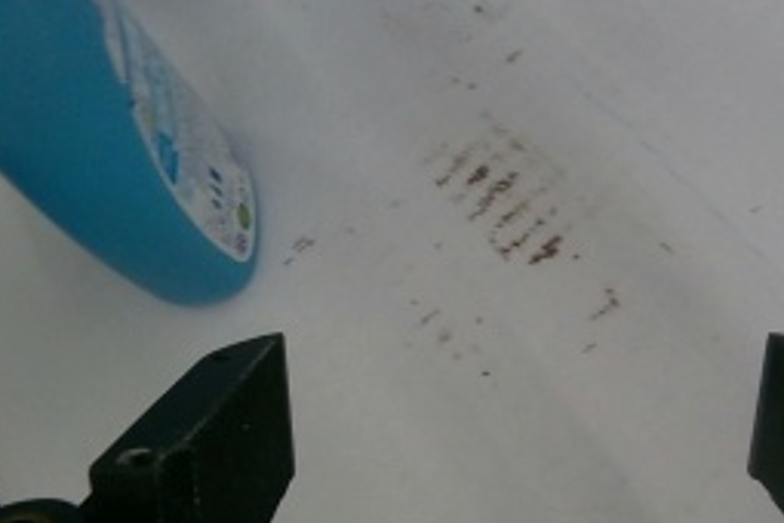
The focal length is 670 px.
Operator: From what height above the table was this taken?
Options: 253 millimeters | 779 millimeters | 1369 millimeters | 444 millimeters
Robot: 253 millimeters
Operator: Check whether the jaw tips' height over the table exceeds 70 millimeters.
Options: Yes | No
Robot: Yes
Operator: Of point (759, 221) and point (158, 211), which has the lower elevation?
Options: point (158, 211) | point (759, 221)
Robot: point (759, 221)
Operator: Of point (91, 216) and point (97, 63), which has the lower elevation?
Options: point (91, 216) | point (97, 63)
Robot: point (91, 216)
